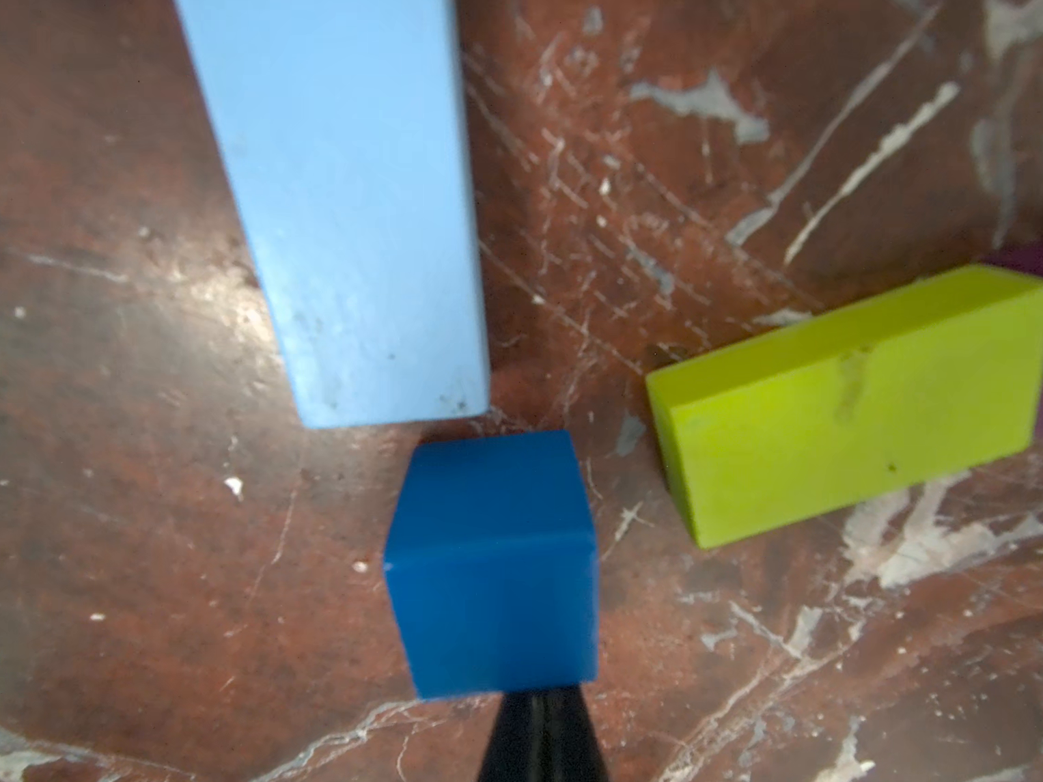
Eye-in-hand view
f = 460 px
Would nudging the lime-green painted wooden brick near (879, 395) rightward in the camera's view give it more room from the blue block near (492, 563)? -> yes
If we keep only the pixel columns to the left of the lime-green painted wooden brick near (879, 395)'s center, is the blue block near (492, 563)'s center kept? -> yes
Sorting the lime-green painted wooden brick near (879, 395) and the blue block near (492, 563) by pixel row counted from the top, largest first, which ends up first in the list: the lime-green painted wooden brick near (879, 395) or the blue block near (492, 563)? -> the blue block
